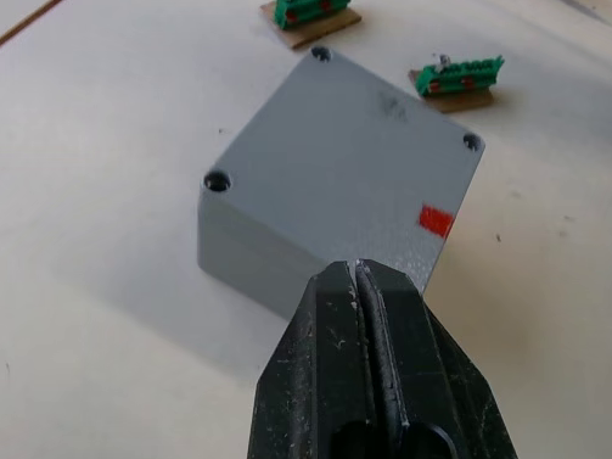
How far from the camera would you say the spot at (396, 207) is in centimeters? The distance between the camera and the spot at (396, 207) comes out to 14.9cm.
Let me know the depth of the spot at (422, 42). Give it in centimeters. The z-distance from the camera to the spot at (422, 42) is 27.2cm.
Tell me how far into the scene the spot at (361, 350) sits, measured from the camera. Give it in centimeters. The z-distance from the camera to the spot at (361, 350) is 6.7cm.
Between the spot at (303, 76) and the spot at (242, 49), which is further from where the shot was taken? Looking at the spot at (242, 49) and the spot at (303, 76), the one further back is the spot at (242, 49).
